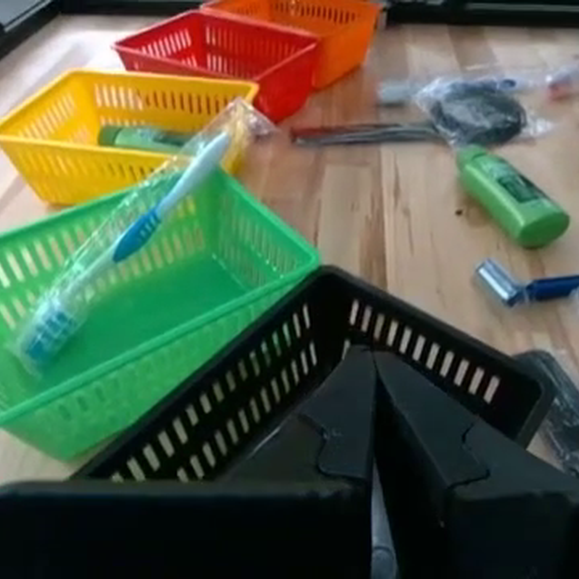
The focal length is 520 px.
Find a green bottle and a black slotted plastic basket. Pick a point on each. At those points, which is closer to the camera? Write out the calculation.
Green bottle: pixel (531, 217), depth ≈ 33.0 cm
Black slotted plastic basket: pixel (230, 402), depth ≈ 22.2 cm
Compare the depths: 22.2 < 33.0
Closer: black slotted plastic basket
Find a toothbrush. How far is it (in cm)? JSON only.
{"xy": [52, 327], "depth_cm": 26.5}
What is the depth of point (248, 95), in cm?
38.1
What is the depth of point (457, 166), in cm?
42.0
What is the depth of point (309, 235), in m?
0.355
